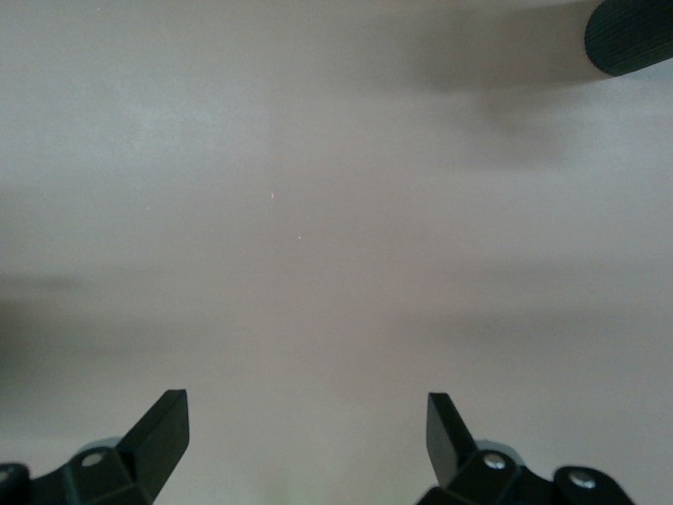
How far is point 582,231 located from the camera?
1.819 ft

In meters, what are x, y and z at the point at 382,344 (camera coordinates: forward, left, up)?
(0.590, -0.062, -0.131)

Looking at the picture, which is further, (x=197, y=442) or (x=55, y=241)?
(x=197, y=442)

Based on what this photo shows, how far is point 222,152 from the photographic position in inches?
21.48

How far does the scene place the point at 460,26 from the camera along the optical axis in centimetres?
51.2

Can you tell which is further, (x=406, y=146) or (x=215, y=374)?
(x=215, y=374)

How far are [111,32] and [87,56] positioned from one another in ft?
0.149

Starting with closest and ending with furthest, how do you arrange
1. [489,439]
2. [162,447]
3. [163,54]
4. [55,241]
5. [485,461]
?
[485,461], [162,447], [163,54], [55,241], [489,439]

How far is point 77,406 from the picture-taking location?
2.032 feet

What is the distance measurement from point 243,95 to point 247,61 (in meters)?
0.042

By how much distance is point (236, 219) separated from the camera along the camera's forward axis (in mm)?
562

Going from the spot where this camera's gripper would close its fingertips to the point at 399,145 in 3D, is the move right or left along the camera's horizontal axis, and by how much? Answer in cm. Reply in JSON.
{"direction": "right", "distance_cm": 9.0}

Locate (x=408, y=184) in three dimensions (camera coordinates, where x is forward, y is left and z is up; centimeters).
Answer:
(54.8, -9.3, 9.4)

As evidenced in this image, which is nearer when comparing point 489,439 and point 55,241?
point 55,241

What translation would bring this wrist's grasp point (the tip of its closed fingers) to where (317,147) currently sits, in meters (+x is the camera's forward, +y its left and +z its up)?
(0.378, 0.019, 0.201)

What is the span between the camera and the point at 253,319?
0.587 m

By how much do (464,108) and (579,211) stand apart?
0.212 m

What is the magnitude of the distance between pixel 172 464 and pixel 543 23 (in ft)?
1.992

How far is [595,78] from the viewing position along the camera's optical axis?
1.703ft

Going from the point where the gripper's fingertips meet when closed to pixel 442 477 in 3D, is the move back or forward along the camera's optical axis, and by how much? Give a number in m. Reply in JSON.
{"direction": "back", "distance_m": 0.032}

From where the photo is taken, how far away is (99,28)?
520 millimetres

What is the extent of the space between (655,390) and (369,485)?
45.0 centimetres

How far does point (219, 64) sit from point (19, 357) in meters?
0.523

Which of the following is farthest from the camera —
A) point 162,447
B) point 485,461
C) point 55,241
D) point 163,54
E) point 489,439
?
point 489,439

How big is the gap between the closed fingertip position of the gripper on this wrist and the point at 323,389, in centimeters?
46.4

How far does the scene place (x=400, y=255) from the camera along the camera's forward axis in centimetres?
56.6

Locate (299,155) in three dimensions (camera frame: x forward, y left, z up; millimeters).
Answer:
(544, 53, 132)
